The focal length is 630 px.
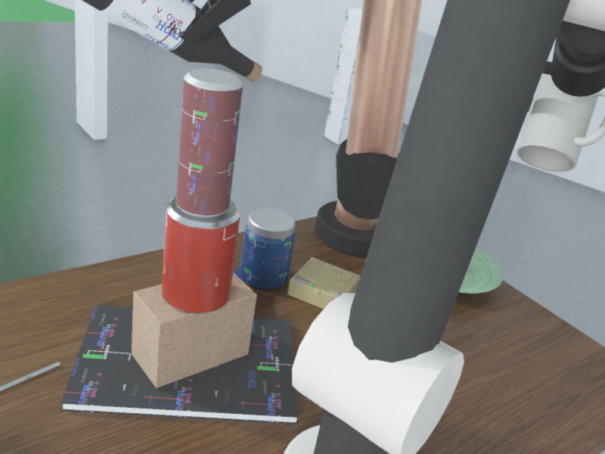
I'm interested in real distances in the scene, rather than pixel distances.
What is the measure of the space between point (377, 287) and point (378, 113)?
50.0cm

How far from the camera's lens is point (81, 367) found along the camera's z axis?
68.9 cm

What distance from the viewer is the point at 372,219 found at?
101.3 centimetres

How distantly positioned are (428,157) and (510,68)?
7.7 centimetres

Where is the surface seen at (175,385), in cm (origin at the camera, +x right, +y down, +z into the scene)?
(-13.9, 17.2, 68.7)

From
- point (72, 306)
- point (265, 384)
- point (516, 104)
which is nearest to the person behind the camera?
point (516, 104)

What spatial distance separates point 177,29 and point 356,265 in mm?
436

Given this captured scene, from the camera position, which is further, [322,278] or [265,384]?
[322,278]

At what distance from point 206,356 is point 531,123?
44.9cm

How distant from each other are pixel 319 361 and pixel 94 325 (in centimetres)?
36.0

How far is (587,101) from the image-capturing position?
0.699 m

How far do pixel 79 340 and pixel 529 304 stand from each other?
0.649m

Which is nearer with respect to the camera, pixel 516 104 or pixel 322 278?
pixel 516 104

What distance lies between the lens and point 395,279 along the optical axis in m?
0.463

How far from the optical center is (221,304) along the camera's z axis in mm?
666

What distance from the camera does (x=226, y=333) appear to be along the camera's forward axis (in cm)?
70.7

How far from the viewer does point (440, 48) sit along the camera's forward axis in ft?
1.386

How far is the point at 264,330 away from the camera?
31.28 inches

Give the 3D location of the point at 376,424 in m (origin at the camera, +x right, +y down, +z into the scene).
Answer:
(0.056, 0.150, 0.482)

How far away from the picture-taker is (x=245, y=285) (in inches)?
28.30

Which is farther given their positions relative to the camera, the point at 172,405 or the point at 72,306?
the point at 72,306

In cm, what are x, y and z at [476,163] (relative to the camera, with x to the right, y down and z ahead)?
(11.7, -4.3, 42.6)

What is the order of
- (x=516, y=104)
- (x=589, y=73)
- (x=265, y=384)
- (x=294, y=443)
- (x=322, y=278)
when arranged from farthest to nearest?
(x=322, y=278) > (x=265, y=384) > (x=294, y=443) > (x=589, y=73) > (x=516, y=104)
